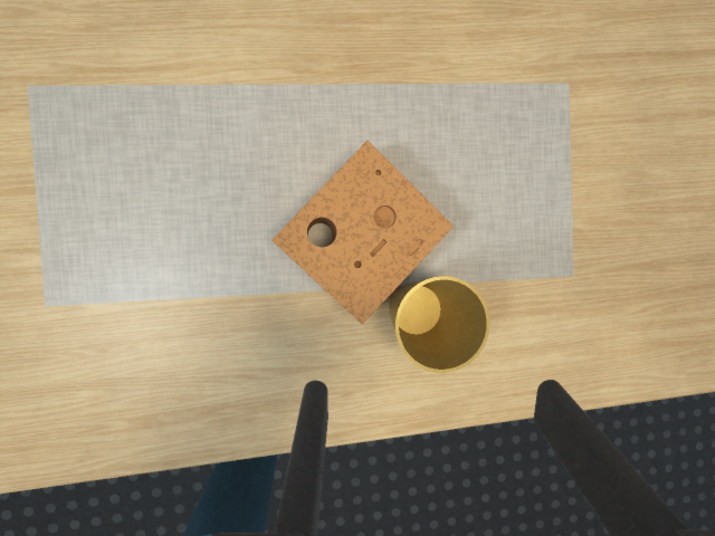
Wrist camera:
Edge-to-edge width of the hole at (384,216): 2.0 centimetres
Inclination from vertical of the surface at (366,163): 90°
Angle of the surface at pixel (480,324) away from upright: 9°
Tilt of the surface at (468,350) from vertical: 8°
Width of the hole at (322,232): 2.6 centimetres
